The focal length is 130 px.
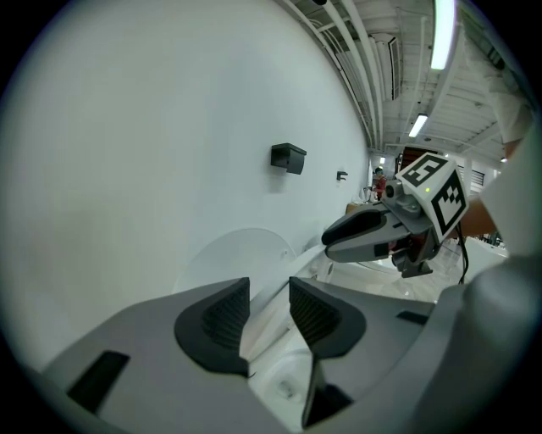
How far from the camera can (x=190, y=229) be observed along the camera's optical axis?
1.333 ft

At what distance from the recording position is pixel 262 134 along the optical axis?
1.721 feet

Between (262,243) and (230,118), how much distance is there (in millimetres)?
471

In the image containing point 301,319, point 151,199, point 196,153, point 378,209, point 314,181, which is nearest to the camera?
point 301,319

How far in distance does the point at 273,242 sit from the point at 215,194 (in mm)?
291

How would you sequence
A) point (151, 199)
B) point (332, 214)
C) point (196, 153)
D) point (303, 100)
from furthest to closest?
point (332, 214) → point (303, 100) → point (196, 153) → point (151, 199)

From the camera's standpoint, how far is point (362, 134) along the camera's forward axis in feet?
7.440

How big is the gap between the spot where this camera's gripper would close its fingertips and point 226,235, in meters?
0.143

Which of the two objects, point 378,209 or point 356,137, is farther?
point 356,137

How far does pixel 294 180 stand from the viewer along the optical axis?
77.1 centimetres

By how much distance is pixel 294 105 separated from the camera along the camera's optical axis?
0.617 m

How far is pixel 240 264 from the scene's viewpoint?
243 millimetres

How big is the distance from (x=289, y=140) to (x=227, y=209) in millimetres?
518

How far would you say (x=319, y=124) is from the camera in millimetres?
859

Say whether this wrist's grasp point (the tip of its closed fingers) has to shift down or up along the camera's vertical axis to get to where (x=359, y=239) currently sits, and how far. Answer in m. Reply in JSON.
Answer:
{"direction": "up", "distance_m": 0.026}

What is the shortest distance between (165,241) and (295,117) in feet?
2.945

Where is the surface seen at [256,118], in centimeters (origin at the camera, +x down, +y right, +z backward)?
(-43.0, -5.9, -47.9)

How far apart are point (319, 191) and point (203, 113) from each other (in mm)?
1004

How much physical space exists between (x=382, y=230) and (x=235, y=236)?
0.232m

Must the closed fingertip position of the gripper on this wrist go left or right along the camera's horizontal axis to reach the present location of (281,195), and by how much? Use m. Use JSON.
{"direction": "right", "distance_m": 0.059}

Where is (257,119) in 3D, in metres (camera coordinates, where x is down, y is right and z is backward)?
(-0.425, -0.056, -0.484)

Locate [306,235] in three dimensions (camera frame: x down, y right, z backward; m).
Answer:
(0.164, 0.322, -1.075)

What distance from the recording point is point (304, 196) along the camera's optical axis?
35.38 inches

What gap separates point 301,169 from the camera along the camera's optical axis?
0.644m

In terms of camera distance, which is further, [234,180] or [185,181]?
[234,180]

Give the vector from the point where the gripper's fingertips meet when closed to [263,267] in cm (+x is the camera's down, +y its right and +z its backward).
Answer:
(6.7, -2.2, -17.9)

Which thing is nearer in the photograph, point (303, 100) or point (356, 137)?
point (303, 100)
